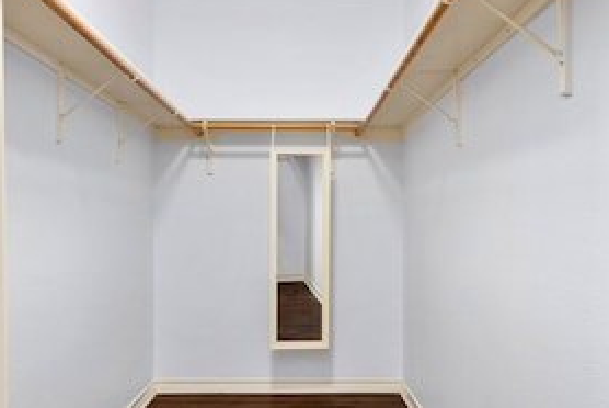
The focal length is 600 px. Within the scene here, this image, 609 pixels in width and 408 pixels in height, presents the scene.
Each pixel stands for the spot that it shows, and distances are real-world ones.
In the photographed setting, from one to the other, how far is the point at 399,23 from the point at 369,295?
1.96 meters

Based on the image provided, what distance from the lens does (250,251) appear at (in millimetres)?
4362

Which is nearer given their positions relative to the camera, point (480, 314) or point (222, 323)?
point (480, 314)

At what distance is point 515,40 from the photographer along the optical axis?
207 cm

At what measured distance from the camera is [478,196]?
2491 millimetres

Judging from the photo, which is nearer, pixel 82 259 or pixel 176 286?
pixel 82 259

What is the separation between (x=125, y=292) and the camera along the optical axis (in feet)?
11.8

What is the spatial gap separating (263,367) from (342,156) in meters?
1.62

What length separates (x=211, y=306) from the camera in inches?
170

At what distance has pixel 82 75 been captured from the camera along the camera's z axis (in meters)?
2.69

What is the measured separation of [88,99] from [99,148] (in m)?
0.44

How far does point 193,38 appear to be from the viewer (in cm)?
434

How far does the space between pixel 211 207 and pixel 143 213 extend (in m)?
0.50

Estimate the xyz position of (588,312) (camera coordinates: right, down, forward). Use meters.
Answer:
(0.72, 0.28, 1.53)

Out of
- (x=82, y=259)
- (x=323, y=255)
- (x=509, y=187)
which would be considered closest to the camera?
(x=509, y=187)

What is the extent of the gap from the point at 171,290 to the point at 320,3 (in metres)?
2.32

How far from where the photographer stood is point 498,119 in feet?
7.32

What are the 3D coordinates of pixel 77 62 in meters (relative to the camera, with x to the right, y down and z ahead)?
(-0.92, -0.57, 2.47)

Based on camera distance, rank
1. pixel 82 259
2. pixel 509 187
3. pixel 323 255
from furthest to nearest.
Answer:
pixel 323 255 → pixel 82 259 → pixel 509 187

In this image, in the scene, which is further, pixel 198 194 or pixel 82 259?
pixel 198 194

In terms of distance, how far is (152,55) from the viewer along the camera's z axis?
428 cm

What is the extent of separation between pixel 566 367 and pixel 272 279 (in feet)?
9.37

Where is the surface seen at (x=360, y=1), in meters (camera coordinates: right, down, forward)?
(0.40, -1.44, 4.39)
